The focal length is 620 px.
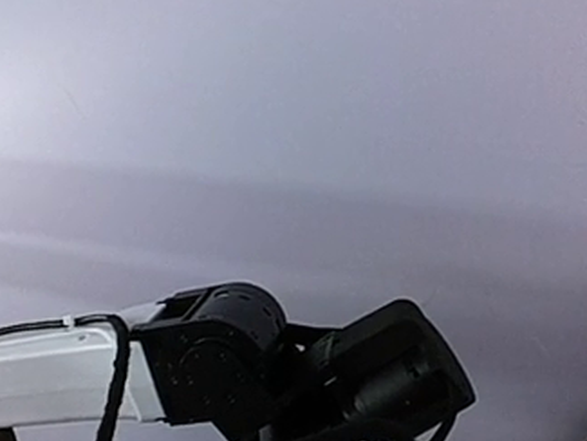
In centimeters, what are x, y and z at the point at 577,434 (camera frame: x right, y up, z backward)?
(31.4, -24.2, -61.3)

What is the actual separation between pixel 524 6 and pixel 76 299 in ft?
1.770

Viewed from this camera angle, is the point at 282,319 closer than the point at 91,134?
Yes

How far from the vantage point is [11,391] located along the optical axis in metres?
0.342

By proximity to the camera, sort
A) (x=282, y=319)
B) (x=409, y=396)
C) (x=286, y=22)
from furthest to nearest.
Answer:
(x=286, y=22), (x=282, y=319), (x=409, y=396)

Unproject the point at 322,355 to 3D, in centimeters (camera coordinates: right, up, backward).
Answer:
(1.5, -7.2, -32.8)

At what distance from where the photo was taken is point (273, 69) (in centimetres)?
57.7

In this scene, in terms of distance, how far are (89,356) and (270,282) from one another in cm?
28.6

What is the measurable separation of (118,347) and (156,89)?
1.070 ft

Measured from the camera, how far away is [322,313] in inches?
23.71

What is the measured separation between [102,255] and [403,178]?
0.306m

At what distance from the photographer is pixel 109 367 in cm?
32.7

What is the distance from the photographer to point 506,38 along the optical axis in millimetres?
574

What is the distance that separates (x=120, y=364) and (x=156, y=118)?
0.319 metres

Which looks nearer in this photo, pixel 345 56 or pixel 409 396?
pixel 409 396

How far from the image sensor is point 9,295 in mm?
601

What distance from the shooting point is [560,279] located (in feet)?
1.959

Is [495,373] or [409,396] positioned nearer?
[409,396]

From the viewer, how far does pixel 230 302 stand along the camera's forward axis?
0.337 m

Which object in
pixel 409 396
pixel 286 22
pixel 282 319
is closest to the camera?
pixel 409 396

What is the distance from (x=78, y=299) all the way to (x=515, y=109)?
478mm

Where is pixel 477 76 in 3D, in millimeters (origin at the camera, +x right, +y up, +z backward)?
(178, 143, -578)

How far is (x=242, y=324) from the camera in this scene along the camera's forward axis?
12.44 inches
